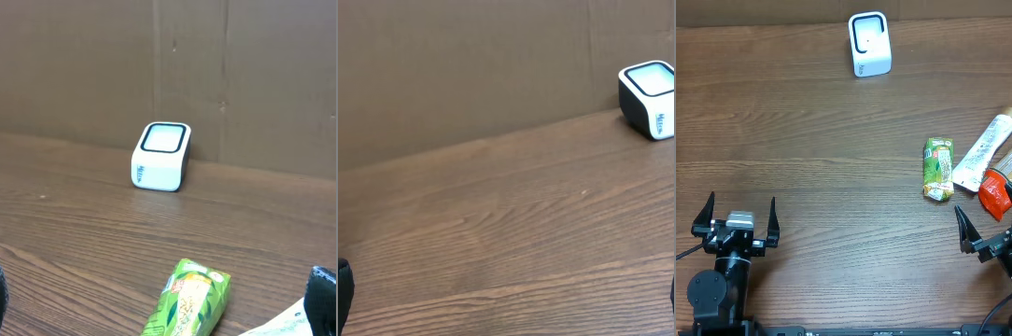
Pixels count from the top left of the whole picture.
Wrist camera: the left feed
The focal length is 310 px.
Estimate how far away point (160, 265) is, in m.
0.372
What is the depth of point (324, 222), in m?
0.443
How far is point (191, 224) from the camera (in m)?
0.447
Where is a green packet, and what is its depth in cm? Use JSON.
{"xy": [188, 303], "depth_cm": 26.7}
